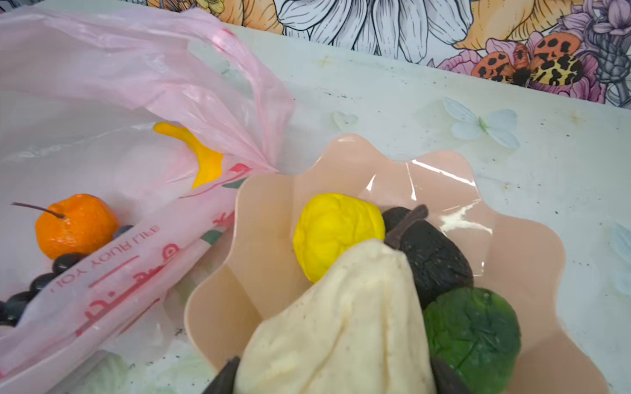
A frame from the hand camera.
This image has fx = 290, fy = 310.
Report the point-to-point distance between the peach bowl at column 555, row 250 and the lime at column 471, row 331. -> Roughly 0.097 m.
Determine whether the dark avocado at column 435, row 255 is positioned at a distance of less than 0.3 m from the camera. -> Yes.
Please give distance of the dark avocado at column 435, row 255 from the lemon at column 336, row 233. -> Roughly 0.076 m.
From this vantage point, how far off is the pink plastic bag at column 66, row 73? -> Roughly 0.250 m.
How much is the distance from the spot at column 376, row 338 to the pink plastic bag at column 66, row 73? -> Roughly 0.303 m.
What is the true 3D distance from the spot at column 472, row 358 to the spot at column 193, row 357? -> Roughly 0.191 m.
